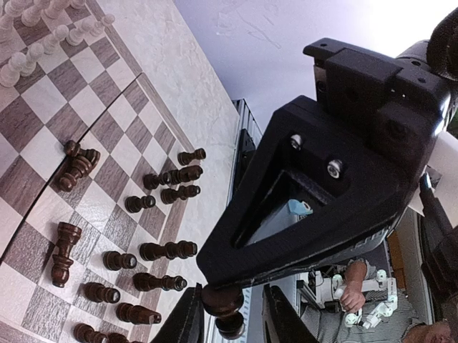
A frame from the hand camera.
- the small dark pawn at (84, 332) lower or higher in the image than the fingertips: lower
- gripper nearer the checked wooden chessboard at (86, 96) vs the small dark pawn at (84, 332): the small dark pawn
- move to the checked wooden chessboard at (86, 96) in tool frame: left by 0.122 m, up by 0.064 m, forward by 0.133 m
